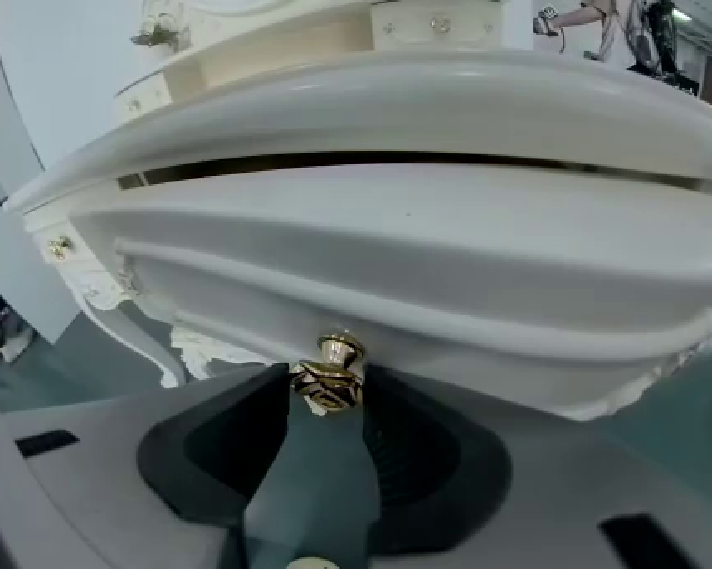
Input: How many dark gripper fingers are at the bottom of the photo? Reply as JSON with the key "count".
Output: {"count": 2}
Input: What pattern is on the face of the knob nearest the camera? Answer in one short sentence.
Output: It has dark, angular, maze-like lines on a gold background.
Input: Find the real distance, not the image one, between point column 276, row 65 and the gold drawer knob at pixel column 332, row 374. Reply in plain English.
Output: The distance of point column 276, row 65 from the gold drawer knob at pixel column 332, row 374 is about 48.9 cm.
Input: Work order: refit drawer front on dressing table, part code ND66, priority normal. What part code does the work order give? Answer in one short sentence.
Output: The part code given is ND66.
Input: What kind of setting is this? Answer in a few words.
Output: Indoors, in front of white furniture
